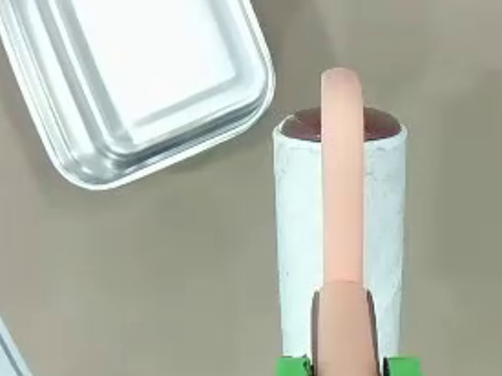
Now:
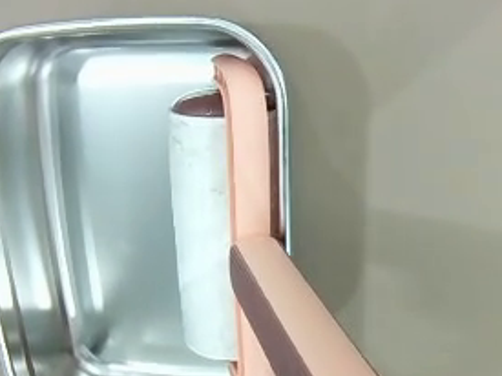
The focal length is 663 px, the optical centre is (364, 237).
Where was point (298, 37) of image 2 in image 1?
out of view
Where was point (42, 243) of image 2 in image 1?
[56, 53]
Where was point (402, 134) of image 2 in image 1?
out of view
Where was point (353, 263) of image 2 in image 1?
out of view
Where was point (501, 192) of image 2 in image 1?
out of view
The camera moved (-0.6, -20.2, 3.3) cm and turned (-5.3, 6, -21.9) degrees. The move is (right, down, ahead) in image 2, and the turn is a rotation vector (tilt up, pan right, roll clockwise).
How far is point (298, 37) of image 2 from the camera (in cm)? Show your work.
In image 1: out of view, so can't triangulate
Estimated depth ≈ 26.1 cm
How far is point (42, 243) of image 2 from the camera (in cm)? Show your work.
In image 1: (56, 53)
Lens distortion: too large to triangulate
Estimated depth ≈ 27.7 cm
